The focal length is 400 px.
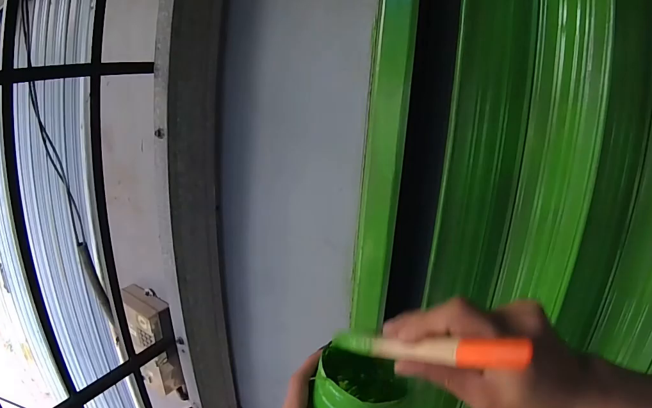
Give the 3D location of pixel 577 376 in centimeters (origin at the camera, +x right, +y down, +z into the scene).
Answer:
(14.4, 10.2, 18.0)

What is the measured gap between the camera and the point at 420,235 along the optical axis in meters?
0.450

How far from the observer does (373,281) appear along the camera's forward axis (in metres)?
0.439

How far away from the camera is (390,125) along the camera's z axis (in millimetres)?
390

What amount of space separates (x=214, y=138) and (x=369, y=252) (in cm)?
24.2

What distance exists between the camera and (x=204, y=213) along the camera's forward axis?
50.3 cm

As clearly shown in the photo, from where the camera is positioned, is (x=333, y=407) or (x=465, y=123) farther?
(x=465, y=123)

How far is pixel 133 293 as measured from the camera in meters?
0.692

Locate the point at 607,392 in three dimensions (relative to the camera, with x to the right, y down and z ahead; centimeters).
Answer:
(16.6, 11.6, 17.2)

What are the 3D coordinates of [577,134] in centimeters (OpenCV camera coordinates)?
(26.4, -7.5, 35.2)

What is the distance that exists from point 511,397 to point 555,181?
0.291 m

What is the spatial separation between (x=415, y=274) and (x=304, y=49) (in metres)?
0.296

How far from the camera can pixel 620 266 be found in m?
0.393

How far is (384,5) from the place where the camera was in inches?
14.04

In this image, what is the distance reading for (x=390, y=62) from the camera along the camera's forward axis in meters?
0.371

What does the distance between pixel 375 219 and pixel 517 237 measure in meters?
0.188

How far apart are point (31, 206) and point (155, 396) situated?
35.47 inches

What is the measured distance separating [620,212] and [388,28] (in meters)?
0.343

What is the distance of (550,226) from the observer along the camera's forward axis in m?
0.398
